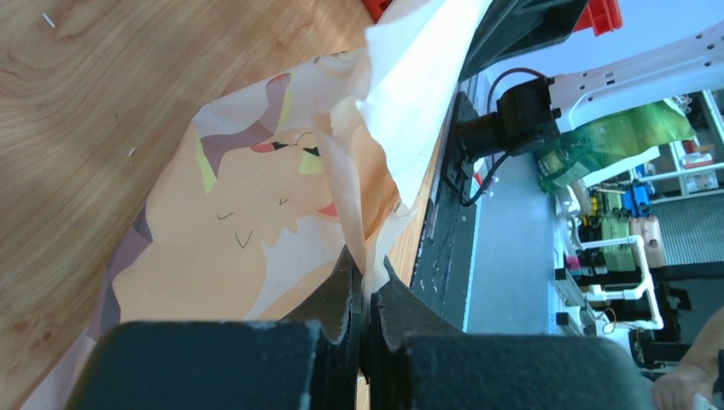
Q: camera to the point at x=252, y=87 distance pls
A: Around 0.209 m
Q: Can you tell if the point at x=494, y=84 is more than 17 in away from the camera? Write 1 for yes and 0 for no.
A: 1
